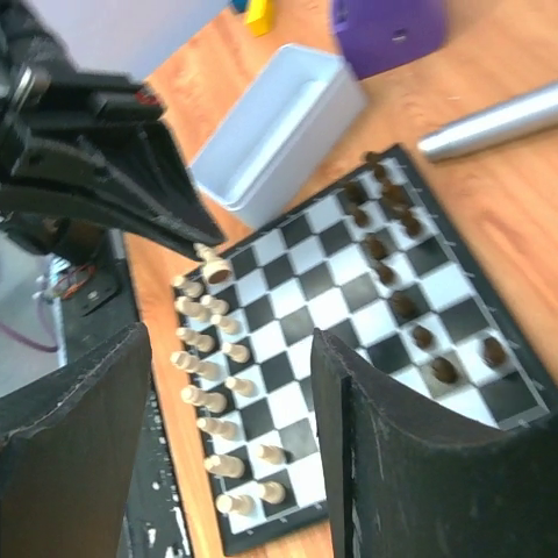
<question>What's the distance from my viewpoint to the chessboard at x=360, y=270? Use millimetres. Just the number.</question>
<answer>440</answer>
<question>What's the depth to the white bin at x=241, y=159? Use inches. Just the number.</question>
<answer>23.4</answer>
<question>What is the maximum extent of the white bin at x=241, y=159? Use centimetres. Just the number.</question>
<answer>20.4</answer>
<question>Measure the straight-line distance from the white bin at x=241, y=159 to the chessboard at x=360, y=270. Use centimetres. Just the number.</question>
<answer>23.0</answer>
